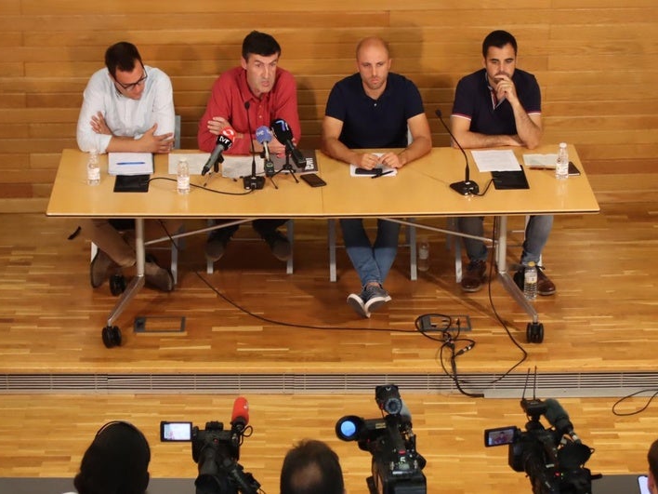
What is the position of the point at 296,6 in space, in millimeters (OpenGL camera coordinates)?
(-190, 1378, -7144)

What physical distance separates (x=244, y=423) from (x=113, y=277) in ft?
9.36

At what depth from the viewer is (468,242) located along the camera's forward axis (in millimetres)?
6779

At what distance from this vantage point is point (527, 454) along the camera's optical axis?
3949mm

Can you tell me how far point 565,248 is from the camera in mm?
7198

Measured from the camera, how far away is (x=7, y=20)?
717 cm

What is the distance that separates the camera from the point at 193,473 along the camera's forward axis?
18.2ft

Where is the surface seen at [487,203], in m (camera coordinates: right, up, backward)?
(0.76, 0.21, -5.99)

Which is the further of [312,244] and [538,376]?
[312,244]

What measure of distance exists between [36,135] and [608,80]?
11.2 feet

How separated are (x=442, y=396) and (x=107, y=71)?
8.10 ft

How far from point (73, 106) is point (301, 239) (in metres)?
1.56

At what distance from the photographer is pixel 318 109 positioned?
7.39 meters

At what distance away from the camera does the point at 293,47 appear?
7.22 metres

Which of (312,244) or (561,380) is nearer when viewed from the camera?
(561,380)

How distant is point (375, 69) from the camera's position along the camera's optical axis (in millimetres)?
6501

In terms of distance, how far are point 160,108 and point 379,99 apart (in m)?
1.17

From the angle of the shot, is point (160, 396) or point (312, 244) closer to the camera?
point (160, 396)

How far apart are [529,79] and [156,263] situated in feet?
7.40

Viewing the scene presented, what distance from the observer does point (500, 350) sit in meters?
6.17

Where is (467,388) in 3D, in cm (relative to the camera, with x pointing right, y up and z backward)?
(68, -69, -608)
